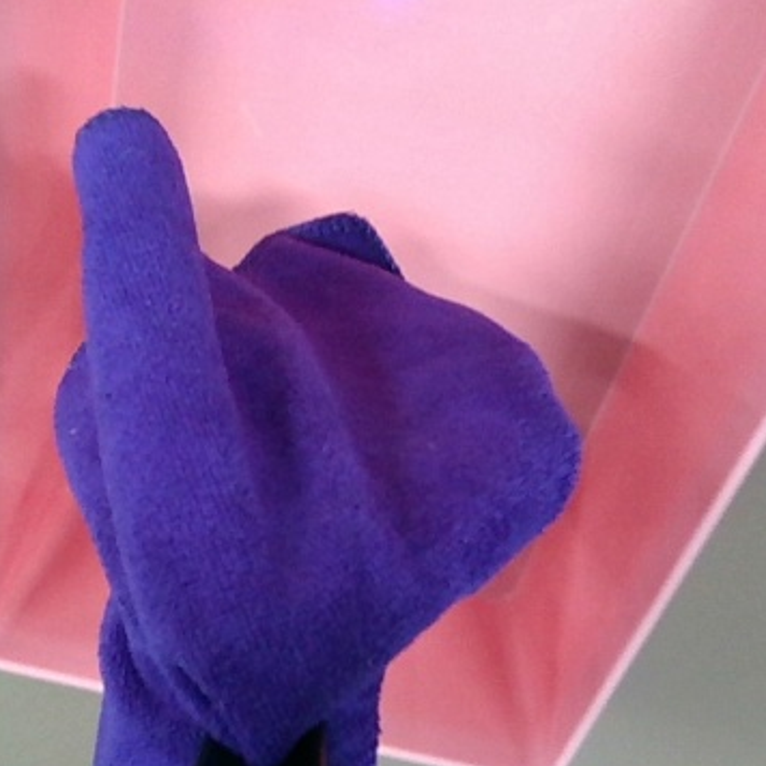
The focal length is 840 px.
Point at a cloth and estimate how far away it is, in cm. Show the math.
Pixel: (310, 450)
Edges: (63, 461), (569, 421)
Size in the image = sqrt((569 - 63)^2 + (461 - 421)^2) = 508 px
Real size: about 9.3 cm
Depth = focal length * real size / size in the image = 840 * 9.3 / 508 = 15.4 cm
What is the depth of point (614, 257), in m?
0.326
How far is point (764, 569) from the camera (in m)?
0.402
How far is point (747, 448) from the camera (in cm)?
26.2
